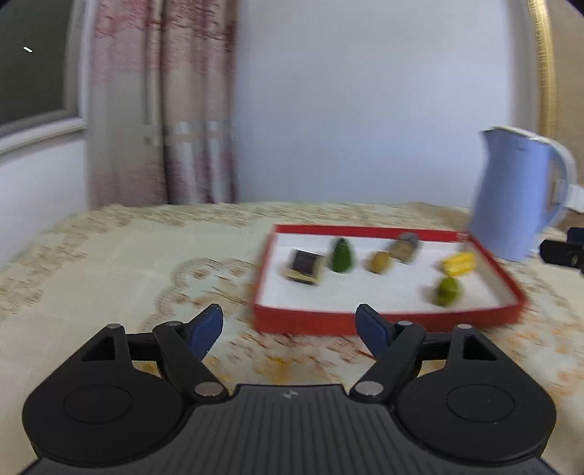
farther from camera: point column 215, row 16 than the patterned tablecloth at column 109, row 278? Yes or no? Yes
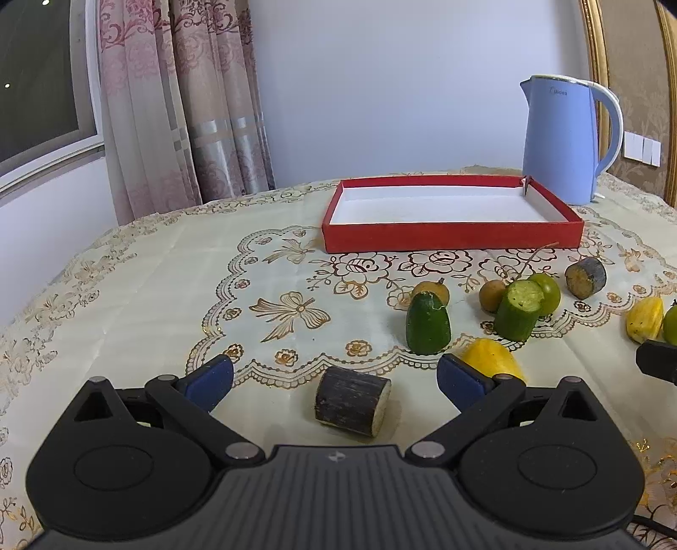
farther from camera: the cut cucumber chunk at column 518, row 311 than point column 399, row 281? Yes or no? No
